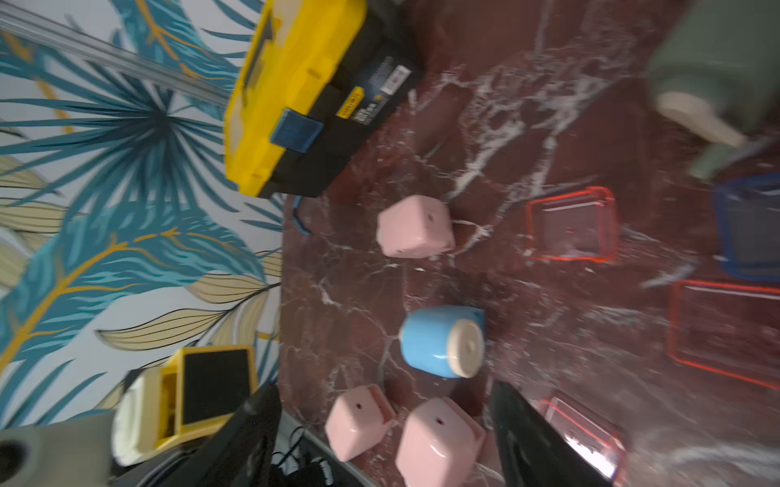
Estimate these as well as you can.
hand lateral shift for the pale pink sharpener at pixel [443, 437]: Right by 5.4 cm.
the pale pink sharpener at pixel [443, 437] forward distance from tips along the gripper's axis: 8.9 cm.
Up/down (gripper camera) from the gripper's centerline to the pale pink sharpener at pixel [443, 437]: Down.
